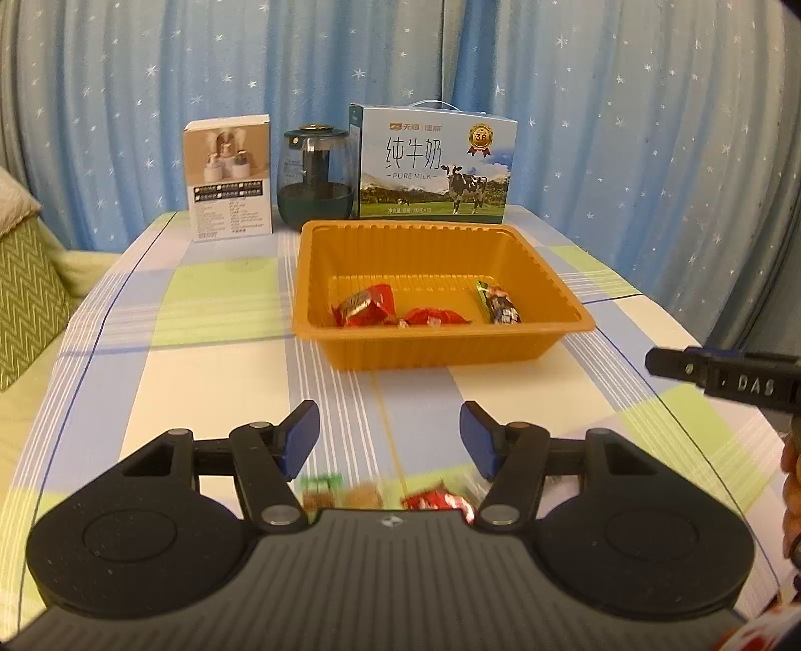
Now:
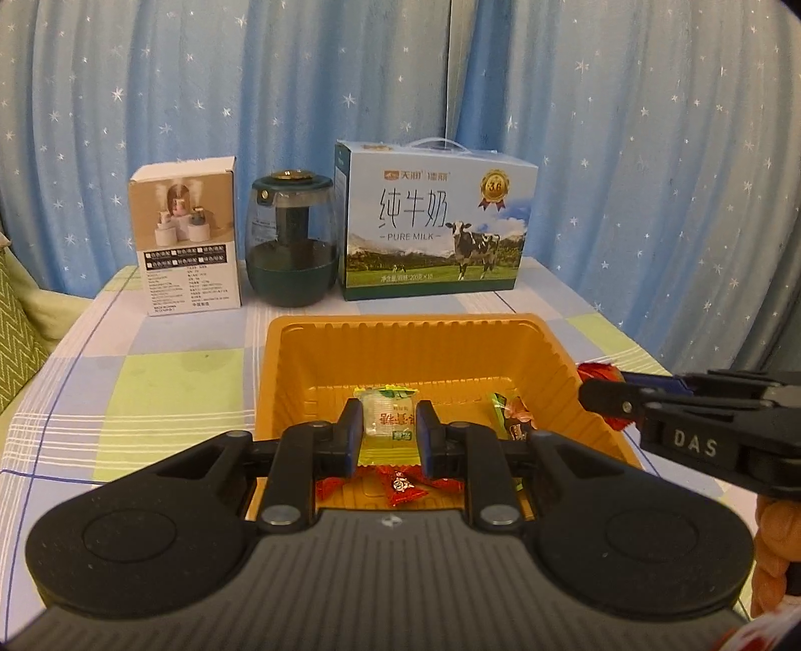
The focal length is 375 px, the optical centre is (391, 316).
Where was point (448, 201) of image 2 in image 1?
[442, 148]
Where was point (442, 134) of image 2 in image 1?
[438, 98]
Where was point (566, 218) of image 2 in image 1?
[552, 172]
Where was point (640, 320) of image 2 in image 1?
[628, 272]
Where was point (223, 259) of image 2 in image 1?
[260, 193]
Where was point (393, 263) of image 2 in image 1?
[398, 197]
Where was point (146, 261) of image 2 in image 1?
[195, 194]
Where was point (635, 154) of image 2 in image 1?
[612, 117]
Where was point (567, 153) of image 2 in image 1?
[550, 115]
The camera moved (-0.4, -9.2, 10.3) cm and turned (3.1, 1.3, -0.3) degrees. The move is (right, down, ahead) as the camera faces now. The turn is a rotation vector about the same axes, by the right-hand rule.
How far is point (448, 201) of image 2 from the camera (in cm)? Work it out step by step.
In image 1: (442, 148)
Lens distortion: too large to triangulate
Depth by eye ≈ 47.3 cm
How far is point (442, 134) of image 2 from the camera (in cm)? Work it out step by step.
In image 1: (438, 98)
Lens distortion: too large to triangulate
Depth by eye ≈ 58.6 cm
